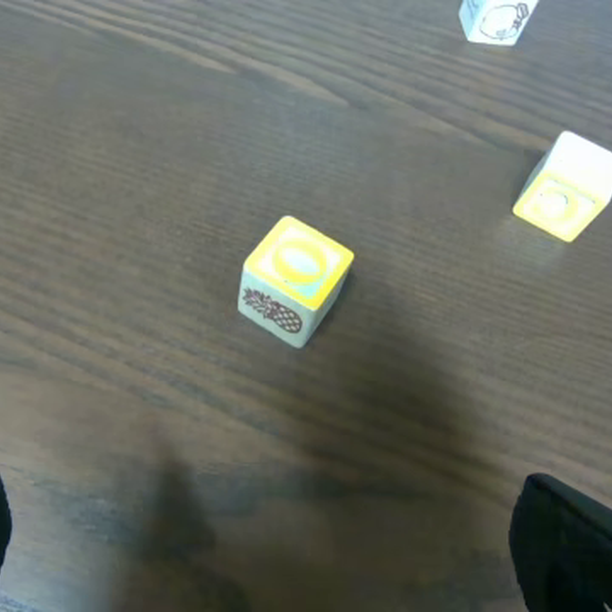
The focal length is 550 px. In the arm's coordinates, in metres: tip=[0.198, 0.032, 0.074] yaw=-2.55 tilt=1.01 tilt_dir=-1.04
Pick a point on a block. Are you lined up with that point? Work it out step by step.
Block: at (298, 262)
Spot straight below the gripper: (221, 563)
Offset right in the picture ≈ 0.021 m
Offset up in the picture ≈ 0.092 m
Picture right, in the arm's axes = (cos(yaw), sin(yaw)) = (cos(-2.55), sin(-2.55)) = (-0.830, -0.558)
Picture up, in the arm's axes = (-sin(yaw), cos(yaw)) = (0.558, -0.830)
Move = offset right × picture right + offset up × picture up = 0.021 × (-0.830, -0.558) + 0.092 × (0.558, -0.830) = (0.034, -0.088) m
New position = tip + move = (0.198, 0.032) + (0.034, -0.088) = (0.232, -0.056) m
Distance to move = √(0.034² + (-0.088)²) = 0.094 m
Lined up (within 0.02 m)? 0.094 ≥ 0.02, so no
